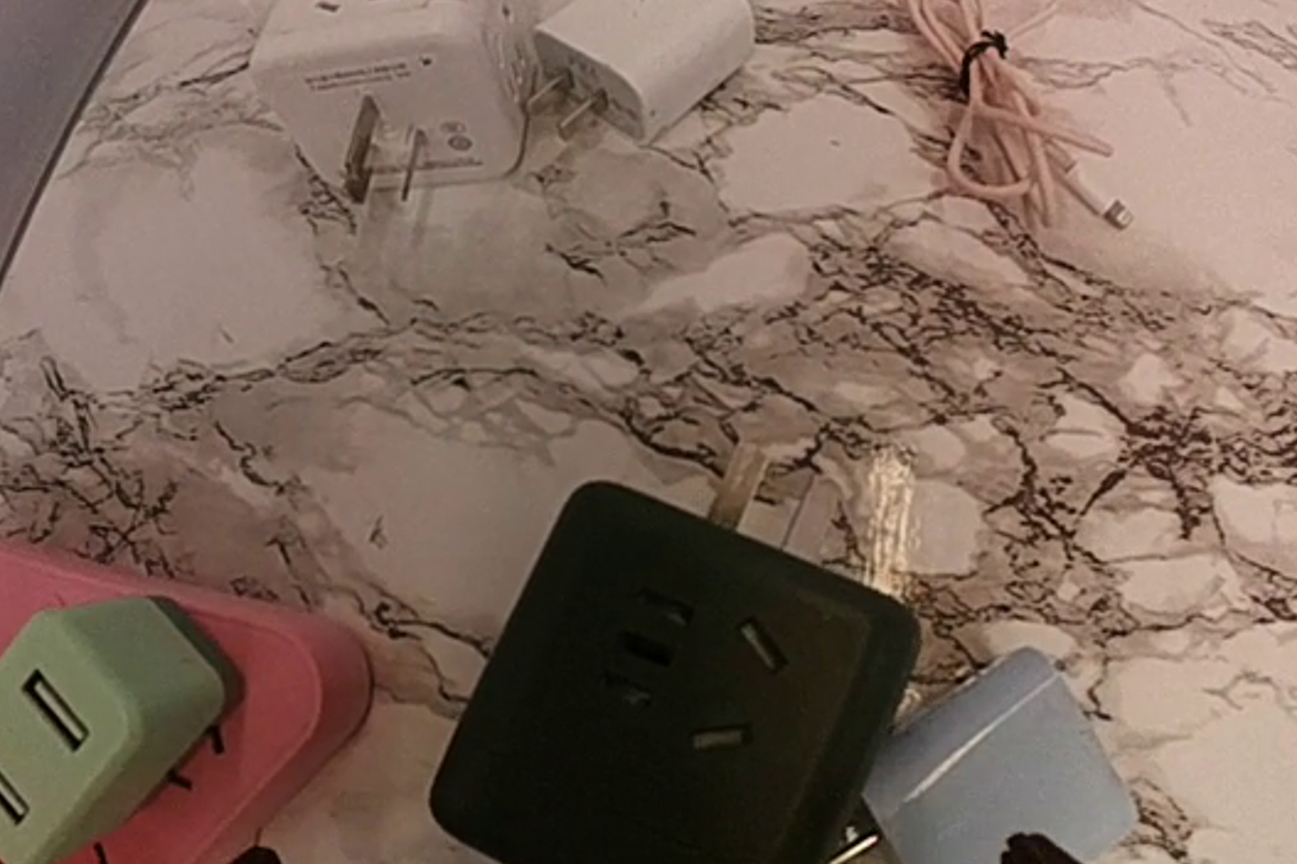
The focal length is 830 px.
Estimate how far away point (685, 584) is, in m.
0.114
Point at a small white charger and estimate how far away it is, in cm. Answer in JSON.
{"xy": [395, 57], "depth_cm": 16.1}
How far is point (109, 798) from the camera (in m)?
0.103
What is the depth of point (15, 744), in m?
0.094
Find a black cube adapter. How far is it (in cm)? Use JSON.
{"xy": [680, 712], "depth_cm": 10.9}
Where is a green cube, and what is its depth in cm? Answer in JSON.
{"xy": [107, 692], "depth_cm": 9.7}
